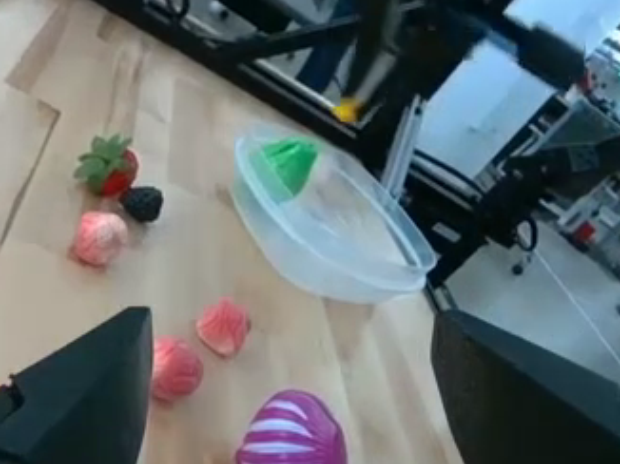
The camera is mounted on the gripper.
If you read the image row by row starting at the bottom edge, which of the magenta white-striped ball located at (x=291, y=457) or the small pink ball located at (x=177, y=379) comes up first?

The magenta white-striped ball

Turn the image a quarter turn counterclockwise. Which of the small pink ball located at (x=177, y=379) or the magenta white-striped ball located at (x=291, y=457) would then be further left?

The small pink ball

A person stands across from the camera looking straight at it. To that person, is the magenta white-striped ball located at (x=291, y=457) on the right or left side of the small pink ball located at (x=177, y=379)?

Left

If the wrist camera were rolled a full turn about its viewing axis before the shot, which side of the small pink ball located at (x=177, y=379) would the magenta white-striped ball located at (x=291, y=457) appear on, left or right?

Right

